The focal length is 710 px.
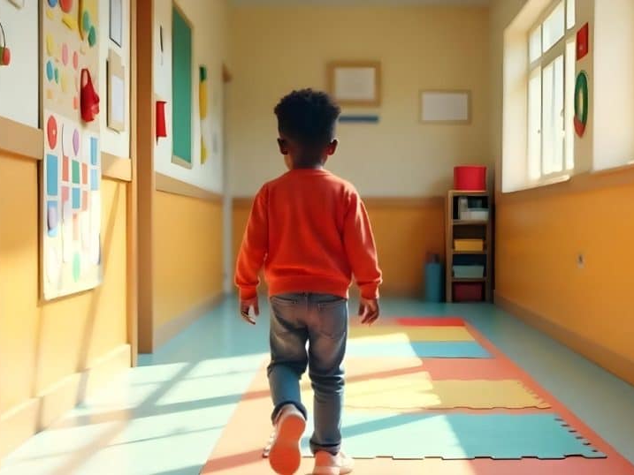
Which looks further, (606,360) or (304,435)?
(606,360)

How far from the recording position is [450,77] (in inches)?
252

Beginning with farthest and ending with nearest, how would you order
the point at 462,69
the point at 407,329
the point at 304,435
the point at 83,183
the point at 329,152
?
1. the point at 462,69
2. the point at 407,329
3. the point at 83,183
4. the point at 304,435
5. the point at 329,152

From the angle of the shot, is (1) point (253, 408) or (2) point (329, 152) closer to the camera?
(2) point (329, 152)

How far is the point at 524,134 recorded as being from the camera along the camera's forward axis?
18.5 feet

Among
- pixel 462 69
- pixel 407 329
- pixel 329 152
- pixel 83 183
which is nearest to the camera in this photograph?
pixel 329 152

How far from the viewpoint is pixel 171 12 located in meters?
4.13

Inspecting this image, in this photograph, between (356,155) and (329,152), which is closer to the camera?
(329,152)

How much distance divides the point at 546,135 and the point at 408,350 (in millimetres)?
2239

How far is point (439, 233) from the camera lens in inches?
253

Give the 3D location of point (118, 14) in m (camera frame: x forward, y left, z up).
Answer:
(3.12, 0.86, 0.97)

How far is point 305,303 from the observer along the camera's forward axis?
1.76m

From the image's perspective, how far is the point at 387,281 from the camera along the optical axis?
6.46 m

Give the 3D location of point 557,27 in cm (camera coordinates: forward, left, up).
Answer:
(491, -167, 146)

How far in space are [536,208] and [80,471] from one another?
3.41m

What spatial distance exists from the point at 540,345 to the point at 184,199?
7.63 feet

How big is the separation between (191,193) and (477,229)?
2.66 metres

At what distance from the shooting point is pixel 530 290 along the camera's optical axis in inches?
185

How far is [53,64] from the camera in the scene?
2.37 metres

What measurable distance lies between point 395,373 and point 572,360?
898 mm

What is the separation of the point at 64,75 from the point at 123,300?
1109 millimetres

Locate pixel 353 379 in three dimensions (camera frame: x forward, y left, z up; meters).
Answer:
(3.05, -0.16, -0.61)

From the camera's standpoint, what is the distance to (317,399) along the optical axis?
6.05 feet
